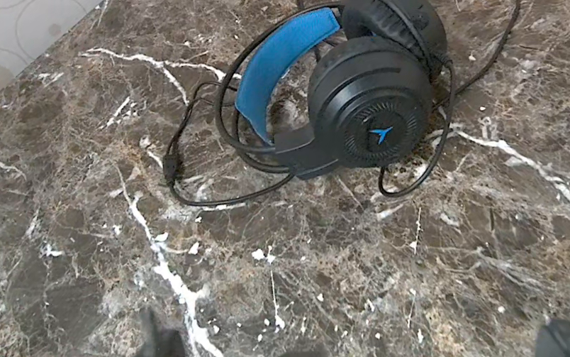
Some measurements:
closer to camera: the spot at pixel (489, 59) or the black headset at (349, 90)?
Closer: the black headset at (349, 90)
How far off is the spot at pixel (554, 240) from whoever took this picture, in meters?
Approximately 0.321 meters.
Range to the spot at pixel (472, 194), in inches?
I'd say 14.3 inches.
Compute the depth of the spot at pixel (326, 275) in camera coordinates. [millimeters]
Approximately 387 millimeters.
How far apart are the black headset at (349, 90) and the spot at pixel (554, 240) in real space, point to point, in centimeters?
Straight line: 17.4 centimeters.
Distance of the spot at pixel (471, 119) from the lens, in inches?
It's roughly 15.4 inches from the lens.
